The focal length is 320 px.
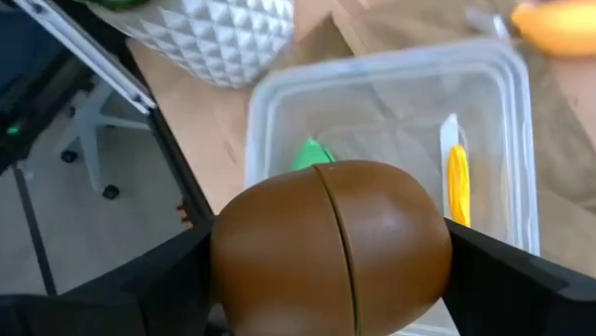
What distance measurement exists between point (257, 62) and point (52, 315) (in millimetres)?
272

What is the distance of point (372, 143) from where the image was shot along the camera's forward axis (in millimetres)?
260

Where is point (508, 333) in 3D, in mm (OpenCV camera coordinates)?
(45, 36, 68)

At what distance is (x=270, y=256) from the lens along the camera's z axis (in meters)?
0.074

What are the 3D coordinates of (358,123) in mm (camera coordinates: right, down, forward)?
(50, -36, 264)

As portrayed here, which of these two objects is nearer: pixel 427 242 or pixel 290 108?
pixel 427 242

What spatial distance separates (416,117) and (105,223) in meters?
1.719

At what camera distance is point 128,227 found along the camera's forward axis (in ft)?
4.973

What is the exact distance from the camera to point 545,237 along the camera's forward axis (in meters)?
0.201

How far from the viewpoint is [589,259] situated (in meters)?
0.193

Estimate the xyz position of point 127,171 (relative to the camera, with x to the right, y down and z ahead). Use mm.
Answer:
(-834, 20, 1562)

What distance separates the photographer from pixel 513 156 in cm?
16.6

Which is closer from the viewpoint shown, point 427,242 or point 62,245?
point 427,242

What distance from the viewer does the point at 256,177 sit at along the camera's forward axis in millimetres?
225

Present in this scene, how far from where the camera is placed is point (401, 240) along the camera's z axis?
7.5 centimetres

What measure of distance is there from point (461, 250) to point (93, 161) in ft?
6.040

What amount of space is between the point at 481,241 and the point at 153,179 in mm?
1581

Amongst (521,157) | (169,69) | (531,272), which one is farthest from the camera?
(169,69)

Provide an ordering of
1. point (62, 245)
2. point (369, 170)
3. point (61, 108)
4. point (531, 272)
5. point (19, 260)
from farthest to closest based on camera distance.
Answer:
point (19, 260), point (62, 245), point (61, 108), point (369, 170), point (531, 272)

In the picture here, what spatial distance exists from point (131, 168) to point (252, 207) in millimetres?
1673

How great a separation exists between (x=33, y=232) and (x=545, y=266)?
7.647 ft

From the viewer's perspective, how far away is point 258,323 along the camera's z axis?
0.249 feet

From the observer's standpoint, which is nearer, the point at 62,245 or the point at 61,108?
the point at 61,108
